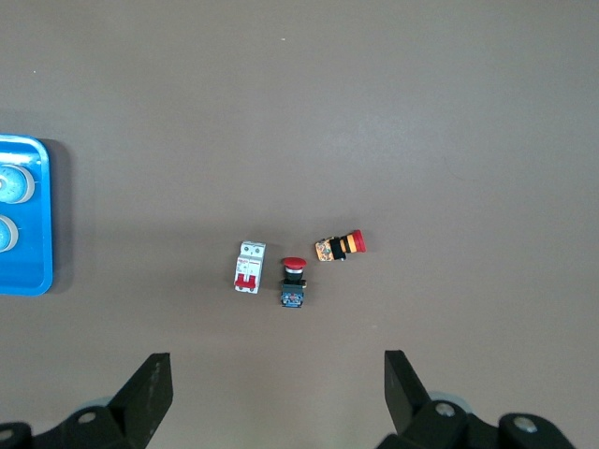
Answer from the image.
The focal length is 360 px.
Point (42, 283) has a depth from the camera of 23.4 inches.
Point (573, 76) sits 22.0 inches from the camera.
Point (36, 141) lies at roughly 22.1 inches from the camera.
In camera coordinates, point (309, 126) has a depth of 22.8 inches.
The camera depth at point (273, 139) is 23.0 inches.
In this image, the depth of point (433, 141) is roughly 22.7 inches.
From the viewpoint of this photo, point (88, 258) is 24.5 inches away.
